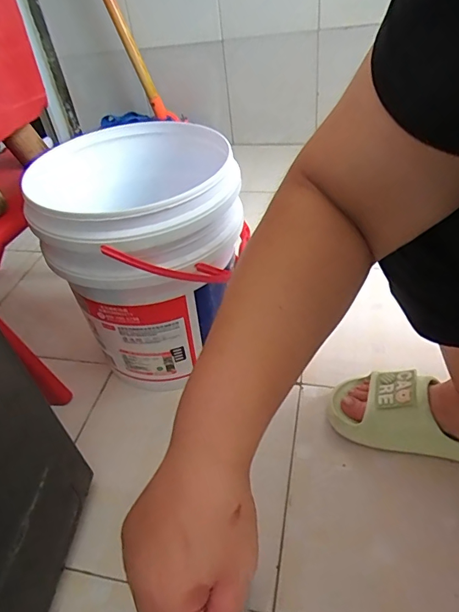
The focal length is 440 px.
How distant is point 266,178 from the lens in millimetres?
1253

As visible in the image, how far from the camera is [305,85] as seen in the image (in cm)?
119.6

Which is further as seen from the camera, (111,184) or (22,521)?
(111,184)

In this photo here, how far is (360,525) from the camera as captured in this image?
49.6 centimetres

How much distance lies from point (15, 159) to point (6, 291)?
0.35 meters

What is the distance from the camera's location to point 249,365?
0.850ft

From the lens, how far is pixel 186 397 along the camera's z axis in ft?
0.88

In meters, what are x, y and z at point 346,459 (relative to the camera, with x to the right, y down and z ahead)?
(0.149, 0.197, 0.557)

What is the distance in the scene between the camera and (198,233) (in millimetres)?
498

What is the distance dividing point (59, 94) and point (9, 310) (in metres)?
0.86

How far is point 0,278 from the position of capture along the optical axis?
0.93 m

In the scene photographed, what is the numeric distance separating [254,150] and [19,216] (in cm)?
89.2

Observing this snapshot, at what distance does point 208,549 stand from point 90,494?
0.37 metres

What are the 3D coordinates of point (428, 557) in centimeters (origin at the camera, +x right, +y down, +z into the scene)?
(21.3, 27.0, 46.4)

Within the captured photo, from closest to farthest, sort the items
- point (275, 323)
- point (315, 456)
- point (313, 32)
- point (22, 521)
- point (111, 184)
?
point (275, 323)
point (22, 521)
point (315, 456)
point (111, 184)
point (313, 32)

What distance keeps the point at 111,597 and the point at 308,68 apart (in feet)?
3.98

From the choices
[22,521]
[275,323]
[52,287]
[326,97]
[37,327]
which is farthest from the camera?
[326,97]

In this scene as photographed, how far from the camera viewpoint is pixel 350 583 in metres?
0.45

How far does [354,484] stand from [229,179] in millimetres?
395

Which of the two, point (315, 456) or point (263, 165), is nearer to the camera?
point (315, 456)

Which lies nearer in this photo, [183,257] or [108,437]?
[183,257]

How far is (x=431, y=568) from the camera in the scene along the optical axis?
45.6cm

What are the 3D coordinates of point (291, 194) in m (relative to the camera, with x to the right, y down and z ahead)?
(0.044, -0.079, 0.317)
